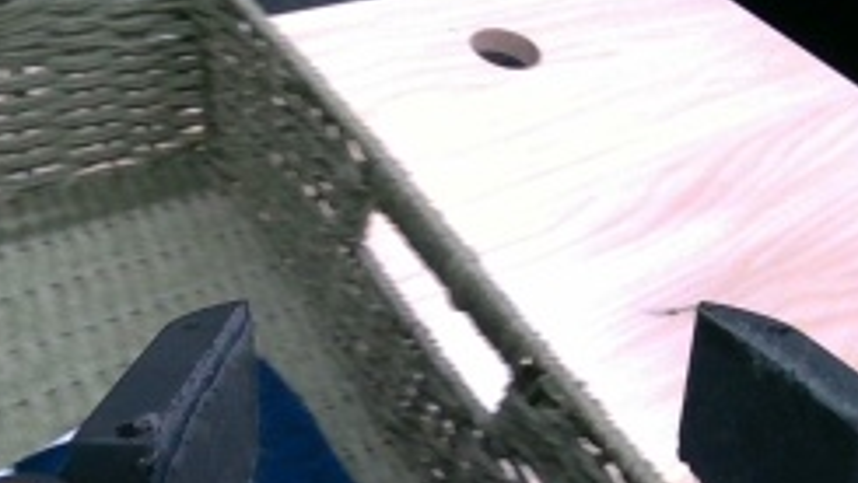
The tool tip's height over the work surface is 0.183 m.
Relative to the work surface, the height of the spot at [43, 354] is 0.000 m.
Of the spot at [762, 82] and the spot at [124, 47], the spot at [124, 47] is higher.
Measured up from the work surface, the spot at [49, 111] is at 0.045 m.
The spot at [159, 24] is 0.080 m above the work surface.
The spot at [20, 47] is 0.076 m above the work surface.
